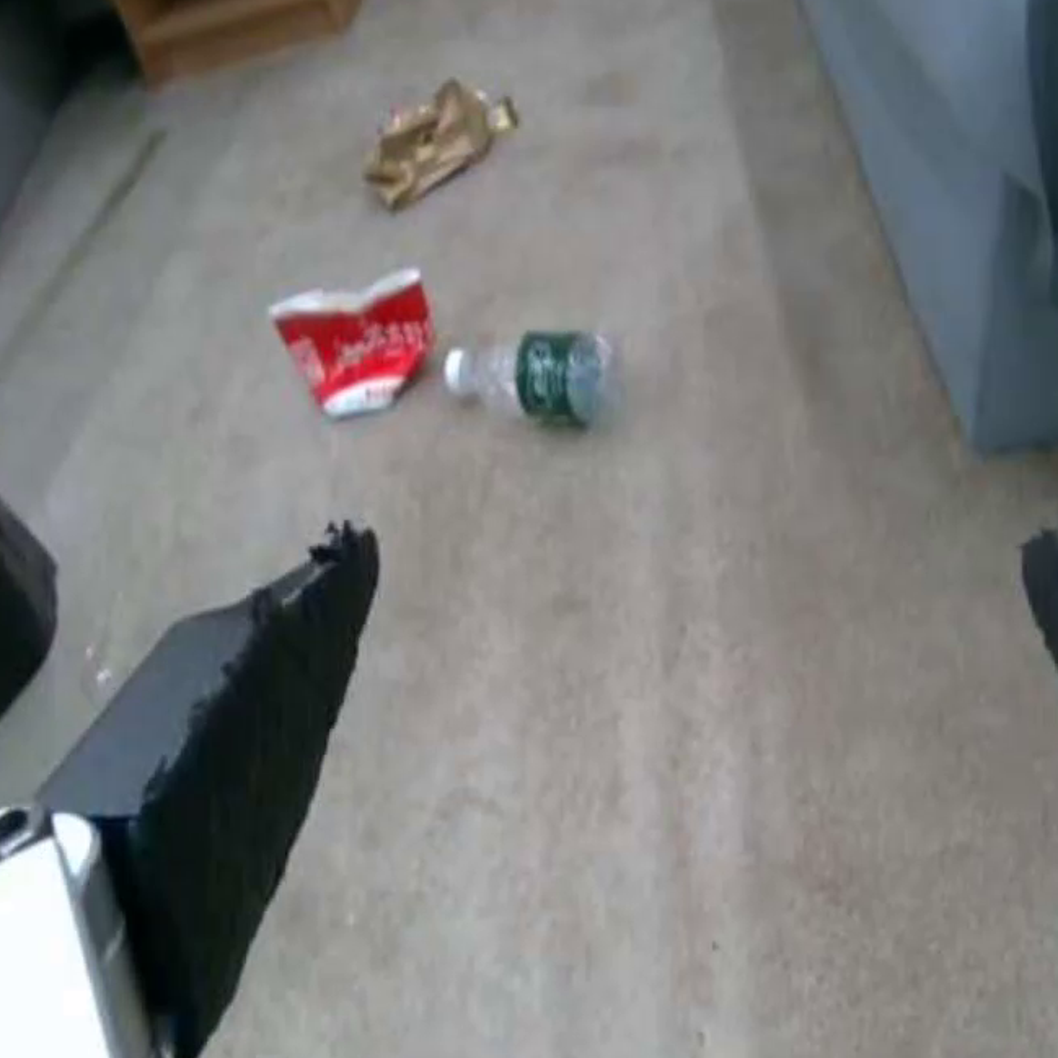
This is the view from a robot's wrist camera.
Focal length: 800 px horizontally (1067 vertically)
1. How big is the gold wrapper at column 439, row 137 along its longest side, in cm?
around 18.9 cm
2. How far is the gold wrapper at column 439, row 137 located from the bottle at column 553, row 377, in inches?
Looks like 20.0 in.
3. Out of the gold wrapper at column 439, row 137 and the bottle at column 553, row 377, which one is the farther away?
I'd go with the gold wrapper.
